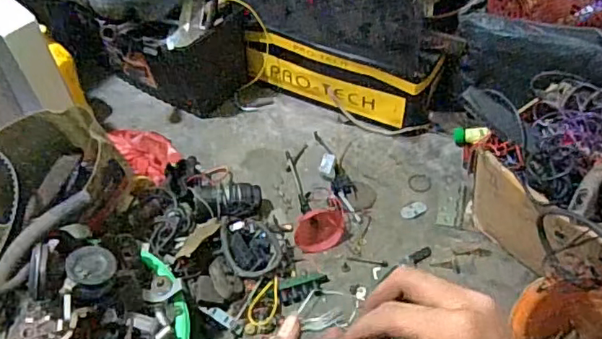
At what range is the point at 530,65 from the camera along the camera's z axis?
102.5 centimetres

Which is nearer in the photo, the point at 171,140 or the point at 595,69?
the point at 595,69

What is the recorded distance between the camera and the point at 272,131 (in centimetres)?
117.9

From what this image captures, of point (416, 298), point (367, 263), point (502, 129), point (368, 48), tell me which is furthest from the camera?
point (368, 48)

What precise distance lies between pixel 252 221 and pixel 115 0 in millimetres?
504

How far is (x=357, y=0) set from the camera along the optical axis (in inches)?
39.44

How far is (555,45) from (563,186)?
366 millimetres

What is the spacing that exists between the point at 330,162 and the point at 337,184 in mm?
42

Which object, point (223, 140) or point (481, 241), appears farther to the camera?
point (223, 140)

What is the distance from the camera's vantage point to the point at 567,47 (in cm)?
99.0

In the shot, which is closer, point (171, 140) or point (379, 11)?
point (379, 11)

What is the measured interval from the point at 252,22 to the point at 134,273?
23.81 inches

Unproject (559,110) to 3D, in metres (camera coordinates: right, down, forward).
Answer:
(0.388, -0.089, 0.824)

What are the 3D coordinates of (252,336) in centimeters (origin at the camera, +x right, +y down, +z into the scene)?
(-7.3, 25.3, 86.6)

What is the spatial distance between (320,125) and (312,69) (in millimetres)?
118

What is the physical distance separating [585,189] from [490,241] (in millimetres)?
250

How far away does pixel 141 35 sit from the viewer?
111.4cm

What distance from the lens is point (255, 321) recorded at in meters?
0.88

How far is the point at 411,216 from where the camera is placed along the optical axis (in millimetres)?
1011

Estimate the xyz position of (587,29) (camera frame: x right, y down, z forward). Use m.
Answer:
(0.510, -0.248, 0.971)

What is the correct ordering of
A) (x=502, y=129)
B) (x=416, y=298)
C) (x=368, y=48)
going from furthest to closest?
1. (x=368, y=48)
2. (x=502, y=129)
3. (x=416, y=298)

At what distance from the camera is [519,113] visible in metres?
0.86

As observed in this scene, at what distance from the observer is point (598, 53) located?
38.04 inches
